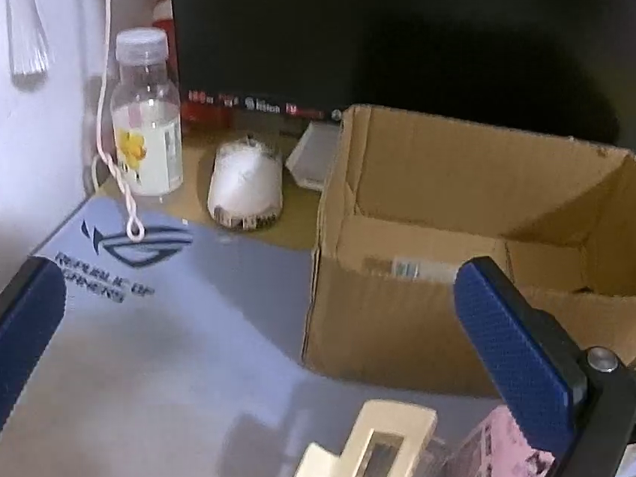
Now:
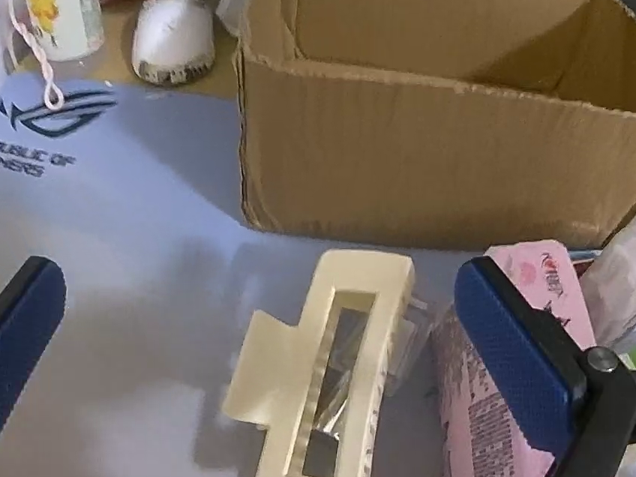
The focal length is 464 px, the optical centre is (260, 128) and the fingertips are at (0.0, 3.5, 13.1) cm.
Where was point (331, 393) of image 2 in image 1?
out of view
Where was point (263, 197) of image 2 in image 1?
[321, 351]
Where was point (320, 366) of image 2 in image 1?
out of view
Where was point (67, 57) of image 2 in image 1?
[149, 193]
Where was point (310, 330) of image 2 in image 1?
[350, 460]
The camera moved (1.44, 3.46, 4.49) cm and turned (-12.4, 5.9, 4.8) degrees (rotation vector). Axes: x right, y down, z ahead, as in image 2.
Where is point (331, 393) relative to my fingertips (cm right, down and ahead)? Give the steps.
Match in image 1: out of view, so can't triangulate
Estimated depth ≈ 15.4 cm
Right of the camera ≈ 2.7 cm
Down from the camera ≈ 10.1 cm
From the fingertips = (right, down, depth) - fingertips = (2.7, 10.1, 15.4) - (0.0, 3.5, 13.1) = (2.7, 6.6, 2.3) cm
If I closed now, would that point be between the fingertips? no
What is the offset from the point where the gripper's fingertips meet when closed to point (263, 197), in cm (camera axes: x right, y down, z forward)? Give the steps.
Match in image 1: (321, 351)
Lens distortion: too large to triangulate
Estimated depth ≈ 20.8 cm
Right of the camera = (x - centre x) · depth / focal length = (263 - 260) · 20.8 / 464 = 0.1 cm
Down from the camera = (y - centre y) · depth / focal length = (197 - 128) · 20.8 / 464 = 3.1 cm
From the fingertips = (right, down, depth) - fingertips = (0.1, 3.1, 20.8) - (0.0, 3.5, 13.1) = (0.1, -0.4, 7.7) cm
If I closed now, would that point be between the fingertips? no
